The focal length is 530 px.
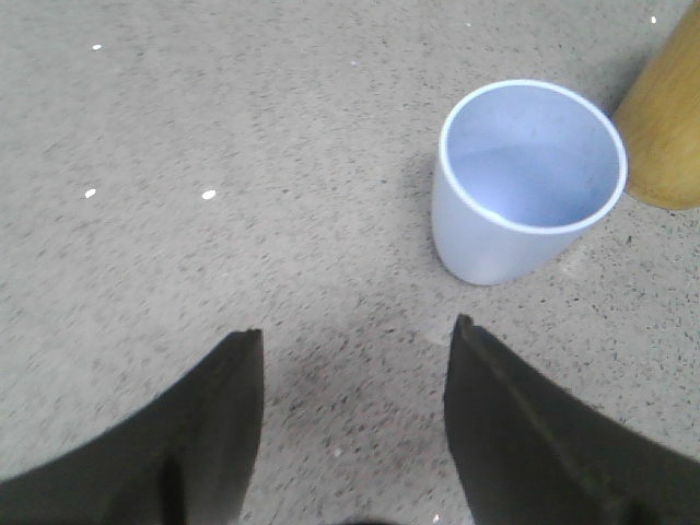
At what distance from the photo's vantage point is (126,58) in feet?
1.275

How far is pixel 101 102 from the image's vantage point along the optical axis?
37.3 cm

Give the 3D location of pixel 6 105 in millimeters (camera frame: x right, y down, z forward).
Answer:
(-238, -92, 373)

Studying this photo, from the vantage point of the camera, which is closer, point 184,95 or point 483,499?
point 483,499

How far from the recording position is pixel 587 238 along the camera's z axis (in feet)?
1.077

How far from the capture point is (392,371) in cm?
29.7

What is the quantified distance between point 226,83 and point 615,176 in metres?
0.264

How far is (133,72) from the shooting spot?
384 millimetres

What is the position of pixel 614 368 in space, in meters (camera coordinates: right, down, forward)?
(0.145, 0.072, 0.298)

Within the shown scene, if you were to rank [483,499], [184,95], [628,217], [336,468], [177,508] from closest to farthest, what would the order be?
[177,508] < [483,499] < [336,468] < [628,217] < [184,95]

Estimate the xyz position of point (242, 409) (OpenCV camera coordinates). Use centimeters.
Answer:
(-2.1, 3.2, 10.2)

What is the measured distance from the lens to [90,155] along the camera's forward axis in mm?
356

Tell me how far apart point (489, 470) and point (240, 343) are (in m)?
0.052

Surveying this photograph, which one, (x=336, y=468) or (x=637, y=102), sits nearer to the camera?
(x=336, y=468)

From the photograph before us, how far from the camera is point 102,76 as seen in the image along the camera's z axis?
38.3 cm

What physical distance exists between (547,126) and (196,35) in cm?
26.9

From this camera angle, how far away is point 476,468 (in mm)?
101

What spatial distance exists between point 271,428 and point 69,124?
0.245 metres

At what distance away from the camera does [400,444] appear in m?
0.282

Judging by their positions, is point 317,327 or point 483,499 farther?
point 317,327

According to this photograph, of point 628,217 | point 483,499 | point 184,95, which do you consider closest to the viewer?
point 483,499

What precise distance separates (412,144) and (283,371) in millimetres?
169

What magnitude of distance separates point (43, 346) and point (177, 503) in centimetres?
27.4
